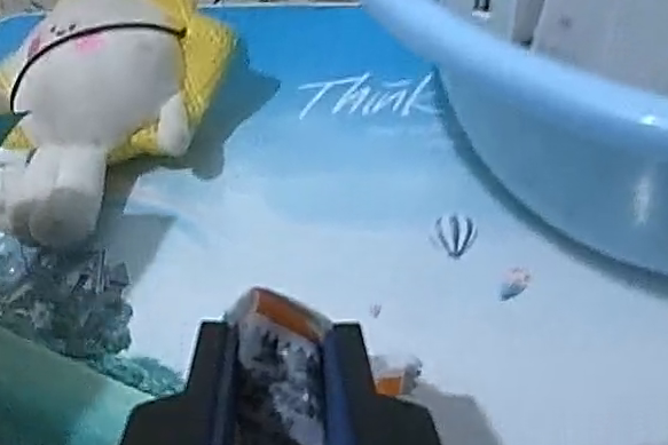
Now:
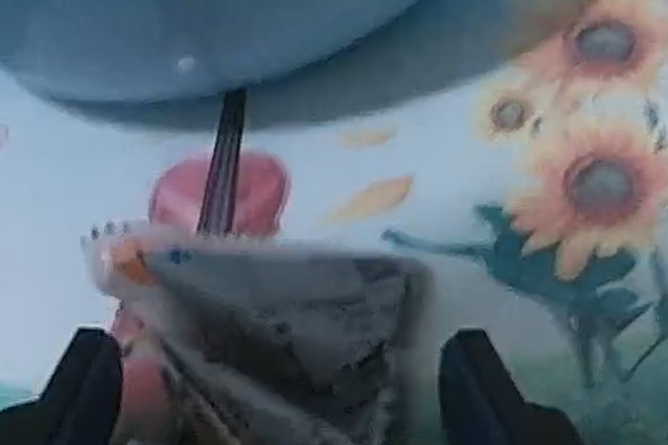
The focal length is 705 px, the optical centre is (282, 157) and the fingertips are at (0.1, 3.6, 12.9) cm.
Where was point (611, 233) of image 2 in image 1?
out of view
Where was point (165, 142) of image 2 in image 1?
out of view
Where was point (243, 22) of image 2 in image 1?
out of view
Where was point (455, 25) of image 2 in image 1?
out of view
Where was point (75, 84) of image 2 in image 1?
[612, 246]
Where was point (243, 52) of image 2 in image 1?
out of view
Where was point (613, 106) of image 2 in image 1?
out of view
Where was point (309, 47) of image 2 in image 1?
out of view
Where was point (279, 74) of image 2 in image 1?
out of view
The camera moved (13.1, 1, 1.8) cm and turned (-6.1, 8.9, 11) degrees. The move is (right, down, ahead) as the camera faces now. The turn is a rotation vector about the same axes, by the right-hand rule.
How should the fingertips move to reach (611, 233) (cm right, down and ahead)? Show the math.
Match in image 1: out of view, so can't triangulate
Depth by eye ≈ 13.8 cm
Right of the camera ≈ 7.0 cm
Down from the camera ≈ 1.6 cm
From the fingertips = (right, down, depth) - fingertips = (7.0, 1.6, 13.8) - (0.1, 3.6, 12.9) = (6.9, -2.0, 0.9) cm
Would the fingertips close on that exact spot? no
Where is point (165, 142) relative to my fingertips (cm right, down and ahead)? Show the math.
Match in image 1: out of view, so can't triangulate
Depth by eye ≈ 18.5 cm
Right of the camera = (x - centre x) · depth / focal length = (165 - 282) · 18.5 / 705 = -3.1 cm
Down from the camera = (y - centre y) · depth / focal length = (142 - 157) · 18.5 / 705 = -0.4 cm
From the fingertips = (right, down, depth) - fingertips = (-3.1, -0.4, 18.5) - (0.1, 3.6, 12.9) = (-3.2, -4.0, 5.6) cm
Would the fingertips close on that exact spot? no
